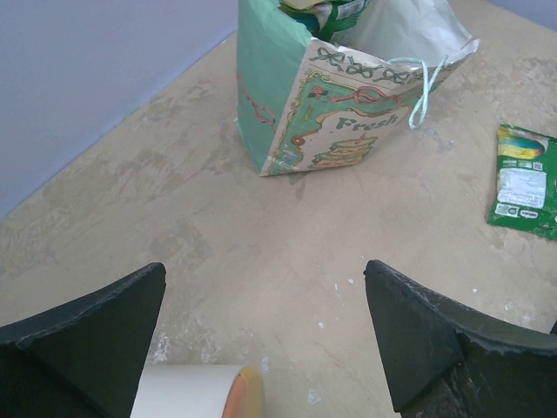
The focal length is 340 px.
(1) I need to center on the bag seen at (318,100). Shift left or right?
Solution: I'm going with right.
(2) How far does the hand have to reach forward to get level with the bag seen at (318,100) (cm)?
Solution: The bag seen at (318,100) is 25.3 centimetres ahead.
